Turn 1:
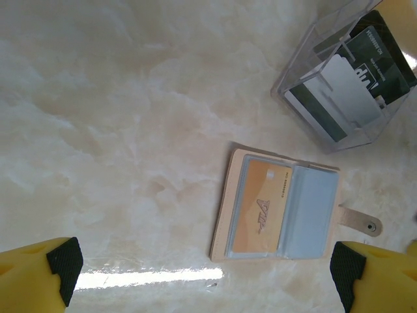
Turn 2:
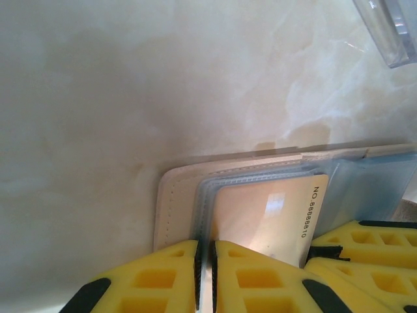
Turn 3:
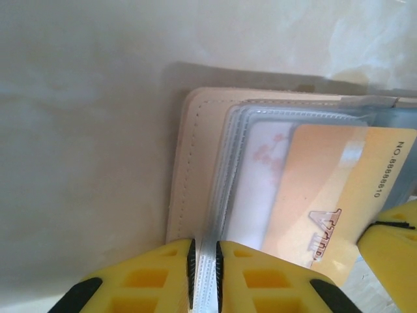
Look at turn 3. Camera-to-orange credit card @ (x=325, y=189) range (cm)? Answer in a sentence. Along the camera's viewing axis, the orange credit card @ (x=325, y=189) is 10 cm out.
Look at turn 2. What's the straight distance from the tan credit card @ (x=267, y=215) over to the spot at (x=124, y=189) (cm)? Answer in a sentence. A straight line from the tan credit card @ (x=267, y=215) to the spot at (x=124, y=189) would be 5 cm long.
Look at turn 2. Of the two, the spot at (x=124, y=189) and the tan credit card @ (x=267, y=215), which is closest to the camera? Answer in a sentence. Checking the spot at (x=124, y=189) against the tan credit card @ (x=267, y=215), the one with less depth is the spot at (x=124, y=189).
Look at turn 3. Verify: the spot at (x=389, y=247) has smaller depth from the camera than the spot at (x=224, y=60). No.
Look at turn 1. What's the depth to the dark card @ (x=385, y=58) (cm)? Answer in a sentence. In camera coordinates, the dark card @ (x=385, y=58) has a depth of 23 cm.
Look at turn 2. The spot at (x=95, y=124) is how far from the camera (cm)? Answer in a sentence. The picture puts the spot at (x=95, y=124) at a depth of 6 cm.
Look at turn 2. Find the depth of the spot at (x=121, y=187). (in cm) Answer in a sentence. The distance from the camera to the spot at (x=121, y=187) is 7 cm.
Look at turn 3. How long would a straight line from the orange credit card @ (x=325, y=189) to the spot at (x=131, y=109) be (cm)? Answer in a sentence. In the real scene, the orange credit card @ (x=325, y=189) and the spot at (x=131, y=109) are separated by 8 cm, point to point.
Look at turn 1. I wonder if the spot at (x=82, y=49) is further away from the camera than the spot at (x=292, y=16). No.
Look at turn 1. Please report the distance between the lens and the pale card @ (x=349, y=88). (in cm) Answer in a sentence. The distance from the camera to the pale card @ (x=349, y=88) is 23 cm.
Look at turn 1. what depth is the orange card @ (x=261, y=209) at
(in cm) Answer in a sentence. From where the picture was taken, the orange card @ (x=261, y=209) is about 24 cm away.
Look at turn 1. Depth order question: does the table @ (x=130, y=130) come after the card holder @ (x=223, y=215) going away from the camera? No.
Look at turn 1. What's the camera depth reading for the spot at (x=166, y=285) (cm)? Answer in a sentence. The spot at (x=166, y=285) sits 22 cm from the camera.
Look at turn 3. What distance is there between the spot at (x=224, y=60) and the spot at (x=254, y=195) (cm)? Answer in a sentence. Between the spot at (x=224, y=60) and the spot at (x=254, y=195), the distance is 4 cm.
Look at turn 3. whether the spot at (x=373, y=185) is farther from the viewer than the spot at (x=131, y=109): Yes.
